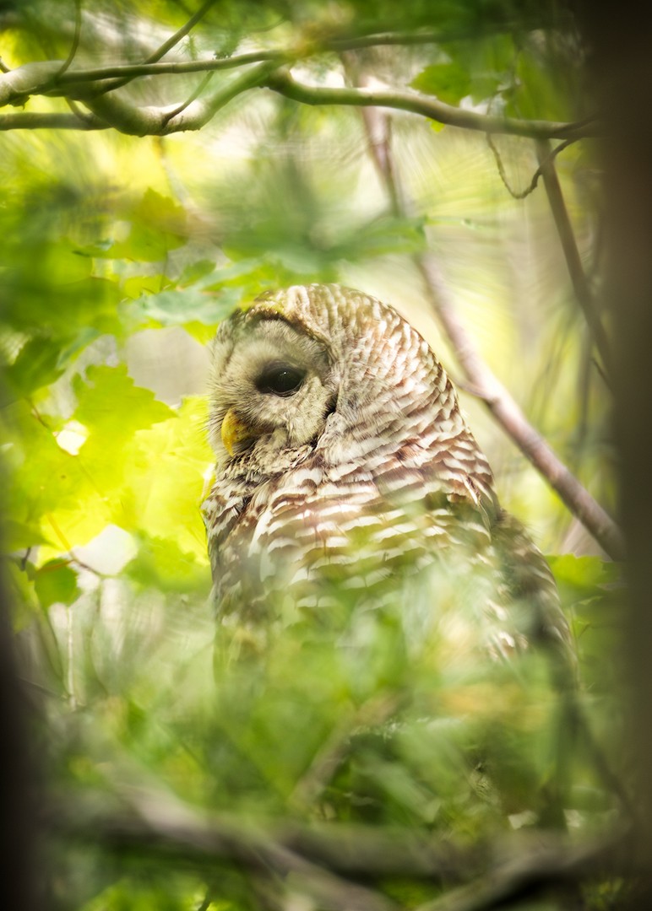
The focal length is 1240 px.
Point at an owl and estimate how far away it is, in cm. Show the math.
Position in the image: (355, 481)
Edge pixels: (227, 320), (498, 656)
Apparent size = sqrt((498 - 227)**2 + (656 - 320)**2) = 432 px
True size ~ 25.3 cm
Distance = focal length * true size / apparent size = 1240 * 25.3 / 432 = 72.6 cm
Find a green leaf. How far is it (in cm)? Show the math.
Position in the image: (115, 407)
Edge pixels: (73, 387), (166, 420)
Apparent size = sqrt((166 - 73)**2 + (420 - 387)**2) = 99 px
True size ~ 5.3 cm
Distance = focal length * true size / apparent size = 1240 * 5.3 / 99 = 66.4 cm
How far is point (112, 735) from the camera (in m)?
0.41
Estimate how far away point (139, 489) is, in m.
0.69
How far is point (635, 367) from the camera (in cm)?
37.7
